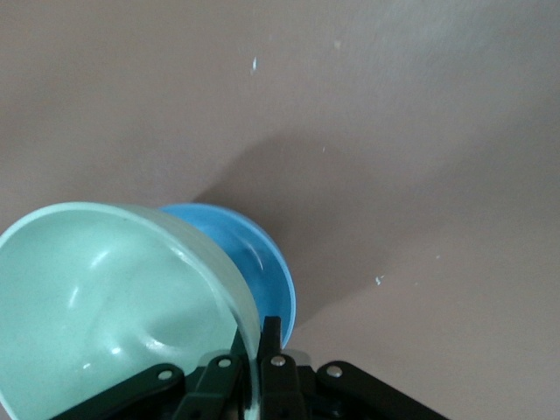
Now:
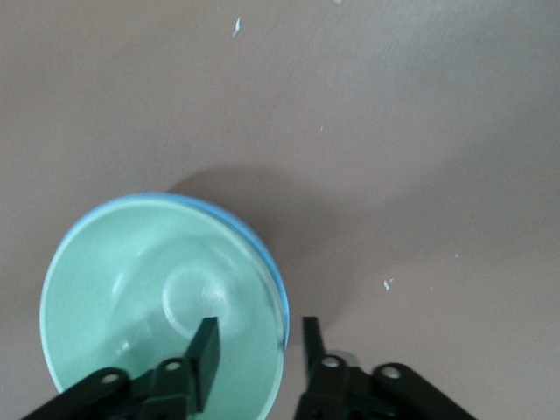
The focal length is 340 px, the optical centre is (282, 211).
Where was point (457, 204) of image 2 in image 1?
[437, 213]
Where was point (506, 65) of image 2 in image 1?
[478, 98]
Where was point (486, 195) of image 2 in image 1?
[462, 206]
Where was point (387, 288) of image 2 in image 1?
[378, 283]
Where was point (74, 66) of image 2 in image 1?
[120, 97]
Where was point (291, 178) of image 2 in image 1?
[298, 189]
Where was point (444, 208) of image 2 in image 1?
[427, 217]
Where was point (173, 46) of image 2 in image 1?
[201, 81]
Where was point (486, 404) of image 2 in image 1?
[463, 385]
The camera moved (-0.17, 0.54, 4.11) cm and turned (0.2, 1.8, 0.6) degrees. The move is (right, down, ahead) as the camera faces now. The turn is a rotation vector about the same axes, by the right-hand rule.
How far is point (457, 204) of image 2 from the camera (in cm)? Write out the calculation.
Match in image 1: (437, 213)
Lens distortion: small
With the camera's turn undone = (437, 213) rotated by (-0.2, -1.8, -0.6) degrees = (424, 213)
Parallax in x = 424 - 457 = -33 px
Pixels from centre = 424 - 282 = 142 px
Depth = (focal length * move right - pixels from centre * move ahead) / parallax = (340 * (-0.17) - 142 * 4.11) / (-33) = (-57.8 - 583.62) / (-33) = -641.42 / (-33) = 19.4 cm
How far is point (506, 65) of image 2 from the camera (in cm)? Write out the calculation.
Match in image 1: (478, 98)
Lens distortion: small
With the camera's turn undone = (478, 98) rotated by (-0.2, -1.8, -0.6) degrees = (463, 99)
Parallax in x = 463 - 506 = -43 px
Pixels from centre = 463 - 282 = 181 px
Depth = (focal length * move right - pixels from centre * move ahead) / parallax = (340 * (-0.17) - 181 * 4.11) / (-43) = (-57.8 - 743.91) / (-43) = -801.71 / (-43) = 18.6 cm
